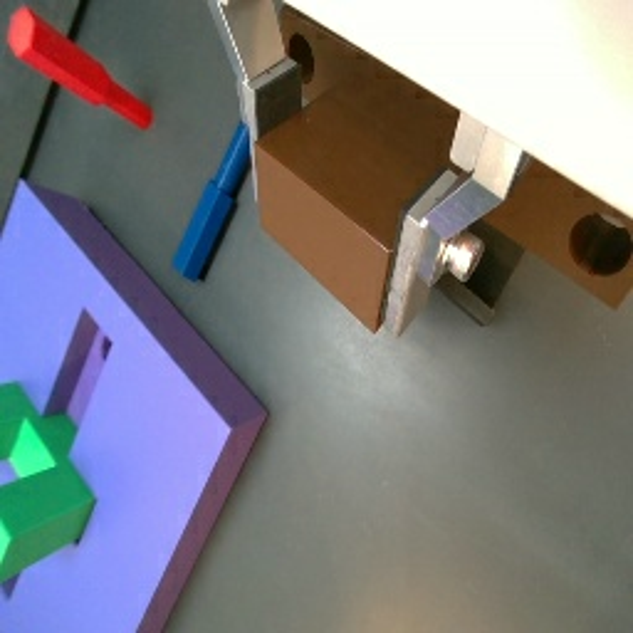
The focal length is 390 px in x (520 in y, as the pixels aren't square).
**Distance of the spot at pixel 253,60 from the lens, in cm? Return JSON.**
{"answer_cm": 14.1}

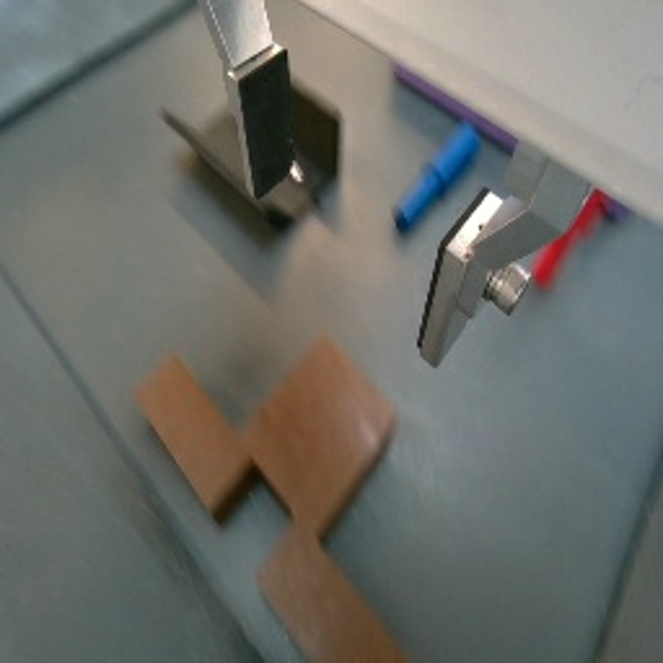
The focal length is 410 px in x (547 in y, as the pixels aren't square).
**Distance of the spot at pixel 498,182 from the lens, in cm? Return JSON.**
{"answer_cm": 34.9}

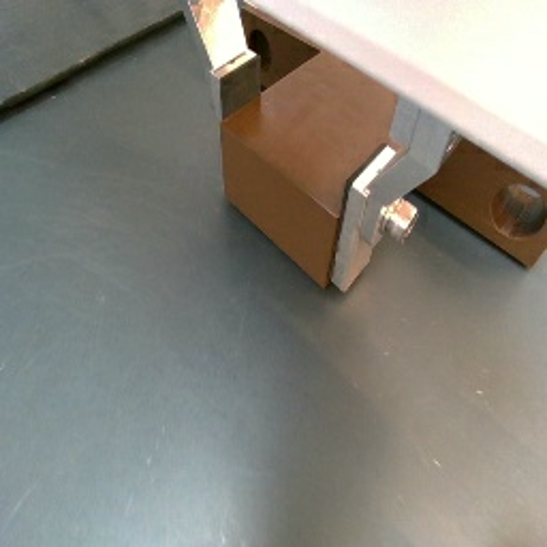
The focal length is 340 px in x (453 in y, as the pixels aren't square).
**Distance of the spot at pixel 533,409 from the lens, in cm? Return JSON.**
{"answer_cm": 11.5}

